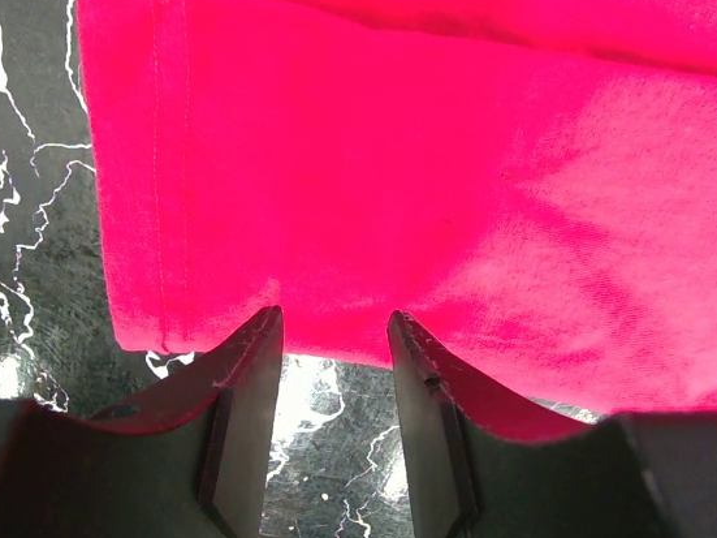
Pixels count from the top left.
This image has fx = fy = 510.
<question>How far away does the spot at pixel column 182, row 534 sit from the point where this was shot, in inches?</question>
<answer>2.5 inches</answer>
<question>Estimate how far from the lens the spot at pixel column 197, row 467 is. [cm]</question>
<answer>6.0 centimetres</answer>
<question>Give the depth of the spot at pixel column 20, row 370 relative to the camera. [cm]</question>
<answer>18.2 centimetres</answer>
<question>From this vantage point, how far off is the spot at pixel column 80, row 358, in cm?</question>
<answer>17.9 centimetres</answer>
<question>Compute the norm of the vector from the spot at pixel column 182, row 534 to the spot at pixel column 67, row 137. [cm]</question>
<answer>11.5 centimetres</answer>
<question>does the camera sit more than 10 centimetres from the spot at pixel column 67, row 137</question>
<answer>yes</answer>
